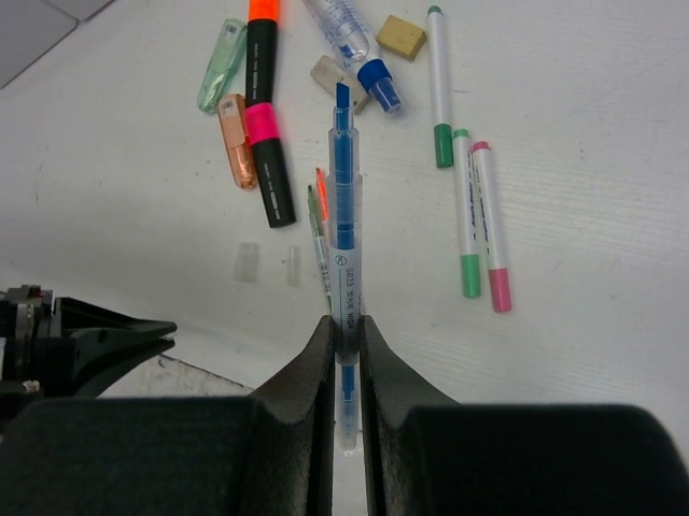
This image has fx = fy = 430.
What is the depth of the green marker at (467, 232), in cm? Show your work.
Physical size ≈ 12.2 cm
Edge pixels: (460, 129), (472, 297)
Apparent size = √((472 − 460)² + (297 − 129)²) = 168 px
Depth = focal length × physical size ÷ apparent size = 430 × 12.2 ÷ 168 = 31.2 cm
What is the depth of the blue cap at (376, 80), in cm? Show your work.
Physical size ≈ 4.2 cm
Edge pixels: (365, 63), (397, 111)
Apparent size = √((397 − 365)² + (111 − 63)²) = 58 px
Depth = focal length × physical size ÷ apparent size = 430 × 4.2 ÷ 58 = 31.1 cm
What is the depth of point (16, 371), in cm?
19.6
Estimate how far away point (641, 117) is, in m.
0.276
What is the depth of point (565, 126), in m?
0.291
